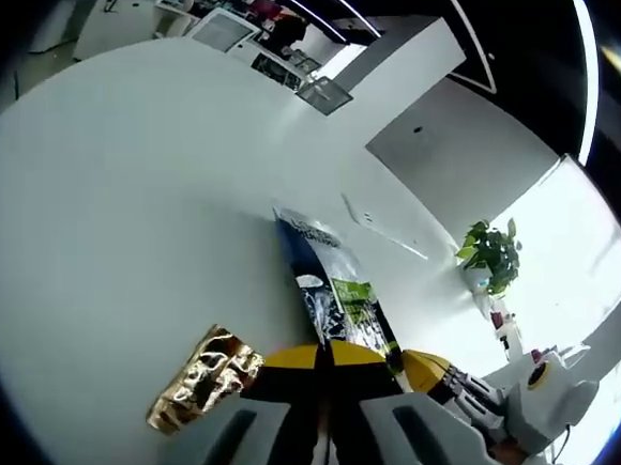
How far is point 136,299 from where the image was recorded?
0.257ft

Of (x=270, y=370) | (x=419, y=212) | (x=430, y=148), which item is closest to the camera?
(x=270, y=370)

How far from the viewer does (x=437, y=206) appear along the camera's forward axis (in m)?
2.421

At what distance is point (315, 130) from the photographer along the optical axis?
1.577 ft

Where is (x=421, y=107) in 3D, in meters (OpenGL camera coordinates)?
(1.690, 1.967, -2.818)

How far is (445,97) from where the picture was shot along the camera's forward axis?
255.8cm

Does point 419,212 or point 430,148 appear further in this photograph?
point 430,148

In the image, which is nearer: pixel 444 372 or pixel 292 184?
pixel 444 372

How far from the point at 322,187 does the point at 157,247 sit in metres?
0.229

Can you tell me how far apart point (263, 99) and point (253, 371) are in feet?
1.478

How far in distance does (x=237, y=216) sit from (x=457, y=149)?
10.187 feet

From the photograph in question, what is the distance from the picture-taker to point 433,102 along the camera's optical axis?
105.91 inches

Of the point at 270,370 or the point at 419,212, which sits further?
the point at 419,212

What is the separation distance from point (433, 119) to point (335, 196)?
3.330 m

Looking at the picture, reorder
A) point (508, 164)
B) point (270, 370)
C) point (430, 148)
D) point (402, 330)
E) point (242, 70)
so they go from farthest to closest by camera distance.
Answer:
point (430, 148) → point (508, 164) → point (242, 70) → point (402, 330) → point (270, 370)

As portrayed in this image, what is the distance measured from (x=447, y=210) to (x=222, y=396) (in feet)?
9.210

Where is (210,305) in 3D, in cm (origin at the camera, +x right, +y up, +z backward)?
(-5.2, -3.7, -10.5)

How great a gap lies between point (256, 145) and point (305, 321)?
20.0 cm

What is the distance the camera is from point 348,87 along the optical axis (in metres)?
2.208

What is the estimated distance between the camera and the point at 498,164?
1.906m

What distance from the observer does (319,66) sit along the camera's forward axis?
8.984 feet

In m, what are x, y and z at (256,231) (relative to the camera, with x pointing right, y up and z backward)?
(-0.039, 0.001, -0.162)

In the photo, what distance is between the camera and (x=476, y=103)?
219.1 cm
